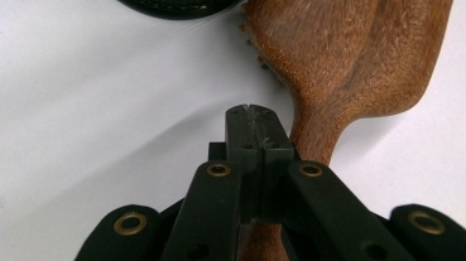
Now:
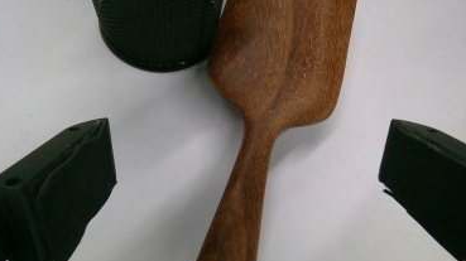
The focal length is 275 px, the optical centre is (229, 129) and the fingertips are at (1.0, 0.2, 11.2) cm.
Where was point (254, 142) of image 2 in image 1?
[312, 137]
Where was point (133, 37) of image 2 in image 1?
out of view
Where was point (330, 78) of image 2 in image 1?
[428, 49]
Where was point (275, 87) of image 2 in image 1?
[353, 55]
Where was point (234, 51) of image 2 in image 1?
out of view
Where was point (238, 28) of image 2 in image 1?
out of view
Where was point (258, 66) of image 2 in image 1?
[330, 18]
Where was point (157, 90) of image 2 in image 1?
[165, 44]
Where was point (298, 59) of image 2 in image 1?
[390, 15]
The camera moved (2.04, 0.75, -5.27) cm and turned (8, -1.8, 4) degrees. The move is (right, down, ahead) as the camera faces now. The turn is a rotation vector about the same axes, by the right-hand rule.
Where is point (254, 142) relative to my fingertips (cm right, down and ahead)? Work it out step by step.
In image 1: (312, 137)
Lens distortion: small
Corrected for the turn = (312, 137) rotated by (-8, 1.8, -4) degrees = (324, 170)
Shift in x = 324 − 254 = 70 px
Pixels from centre = 324 − 229 = 95 px
Depth = (focal length × move right − pixels from centre × move ahead) / shift = (275 × 2.04 − 95 × (-5.27)) / 70 = (561 − (-500.65)) / 70 = 1061.65 / 70 = 15.2 cm
Right of the camera = (x − centre x) × depth / focal length = (254 − 229) × 15.2 / 275 = 1.4 cm
Down from the camera = (y − centre y) × depth / focal length = (142 − 129) × 15.2 / 275 = 0.7 cm
Offset = (right, down, depth) − fingertips = (1.4, 0.7, 15.2) − (1.0, 0.2, 11.2) = (0.4, 0.5, 4.0) cm
Would the fingertips close on that exact spot? no
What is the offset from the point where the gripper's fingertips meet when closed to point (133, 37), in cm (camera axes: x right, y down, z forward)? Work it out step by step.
In image 1: out of view, so can't triangulate
Depth by eye ≈ 15.8 cm
Right of the camera = (x − centre x) × depth / focal length = (133 − 229) × 15.8 / 275 = -5.5 cm
Down from the camera = (y − centre y) × depth / focal length = (37 − 129) × 15.8 / 275 = -5.3 cm
Offset = (right, down, depth) − fingertips = (-5.5, -5.3, 15.8) − (1.0, 0.2, 11.2) = (-6.5, -5.5, 4.6) cm
Would the fingertips close on that exact spot? no
